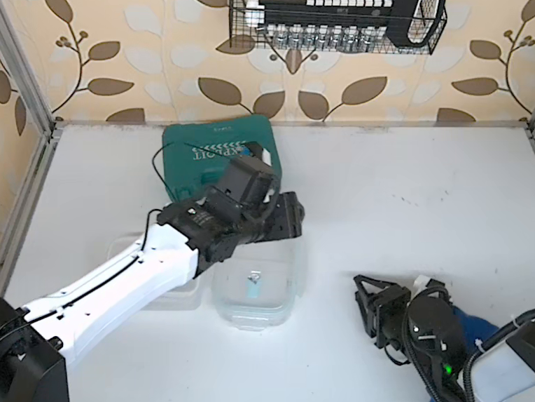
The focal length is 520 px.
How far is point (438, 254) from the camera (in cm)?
101.0
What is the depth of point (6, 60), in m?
1.10
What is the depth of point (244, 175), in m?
0.62
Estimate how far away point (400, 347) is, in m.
0.79
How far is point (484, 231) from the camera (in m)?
1.05
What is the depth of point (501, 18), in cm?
105.2
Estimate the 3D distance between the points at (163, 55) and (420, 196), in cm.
63.0
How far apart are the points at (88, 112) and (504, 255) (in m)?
0.98
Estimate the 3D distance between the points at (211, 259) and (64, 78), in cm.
76.3
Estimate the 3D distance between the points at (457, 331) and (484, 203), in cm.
47.2
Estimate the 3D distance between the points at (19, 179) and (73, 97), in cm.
22.5
